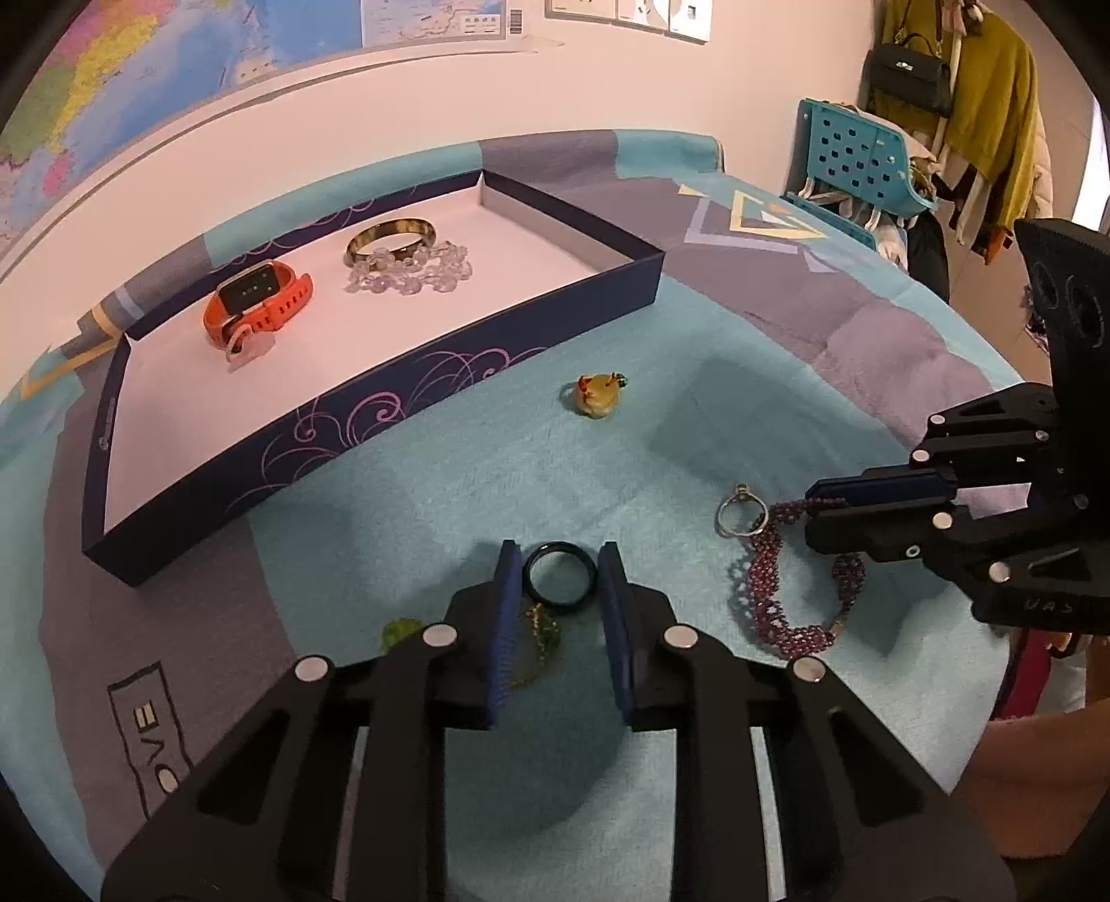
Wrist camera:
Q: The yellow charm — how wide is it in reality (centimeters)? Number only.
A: 1.7
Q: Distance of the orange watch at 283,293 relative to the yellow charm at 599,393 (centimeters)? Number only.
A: 18.2
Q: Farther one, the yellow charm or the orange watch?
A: orange watch
